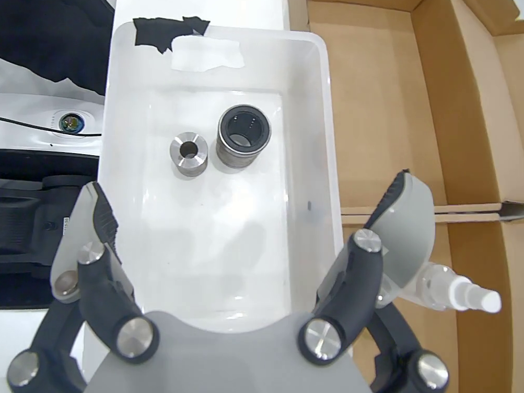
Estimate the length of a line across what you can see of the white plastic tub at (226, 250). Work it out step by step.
True size: about 19.1 cm
Edges: (100, 174), (337, 183)
Size in the image = sqrt((337 - 100)^2 + (183 - 174)^2) = 237 px
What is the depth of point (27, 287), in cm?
50.3
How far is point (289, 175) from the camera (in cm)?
30.2
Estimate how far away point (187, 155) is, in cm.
25.7
